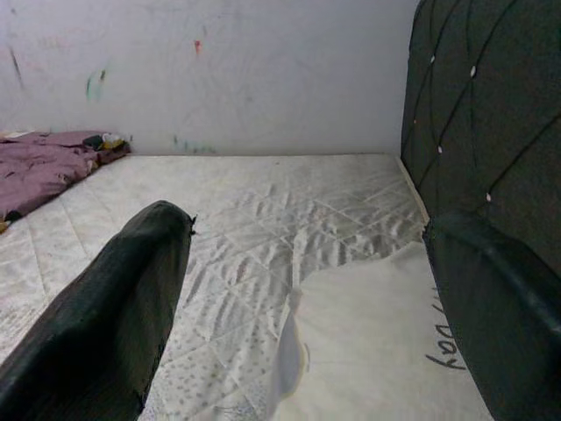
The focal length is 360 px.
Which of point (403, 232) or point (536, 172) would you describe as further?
point (403, 232)

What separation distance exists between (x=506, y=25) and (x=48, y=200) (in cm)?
120.1

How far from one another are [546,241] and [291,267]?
436 millimetres

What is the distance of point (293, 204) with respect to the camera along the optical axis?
968 millimetres

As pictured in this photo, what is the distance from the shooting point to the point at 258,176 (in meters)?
1.153

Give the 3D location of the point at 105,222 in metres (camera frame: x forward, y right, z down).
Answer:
(0.949, -0.458, 0.037)

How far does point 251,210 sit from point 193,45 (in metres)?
0.656

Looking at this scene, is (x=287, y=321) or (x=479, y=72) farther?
(x=479, y=72)

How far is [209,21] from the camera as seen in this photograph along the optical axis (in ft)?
3.847

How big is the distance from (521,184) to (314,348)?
34.8 centimetres

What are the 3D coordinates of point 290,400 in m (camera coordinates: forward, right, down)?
(0.340, 0.011, 0.182)

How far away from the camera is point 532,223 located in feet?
1.467

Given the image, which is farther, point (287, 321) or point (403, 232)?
point (403, 232)

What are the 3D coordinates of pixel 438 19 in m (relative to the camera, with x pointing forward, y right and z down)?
(0.824, 0.370, -0.435)

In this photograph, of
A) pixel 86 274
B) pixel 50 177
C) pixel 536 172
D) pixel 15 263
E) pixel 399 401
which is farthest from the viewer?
pixel 50 177

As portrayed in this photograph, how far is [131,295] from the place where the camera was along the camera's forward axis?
64 millimetres

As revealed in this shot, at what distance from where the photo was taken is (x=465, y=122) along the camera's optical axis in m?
0.664

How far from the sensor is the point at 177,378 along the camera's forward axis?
518 millimetres

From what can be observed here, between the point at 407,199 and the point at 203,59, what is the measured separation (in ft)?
2.695

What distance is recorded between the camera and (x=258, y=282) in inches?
27.45

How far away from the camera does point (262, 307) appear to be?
2.095ft

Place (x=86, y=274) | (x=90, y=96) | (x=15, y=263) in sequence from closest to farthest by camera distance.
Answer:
(x=86, y=274), (x=15, y=263), (x=90, y=96)

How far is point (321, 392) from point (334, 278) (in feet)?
0.641
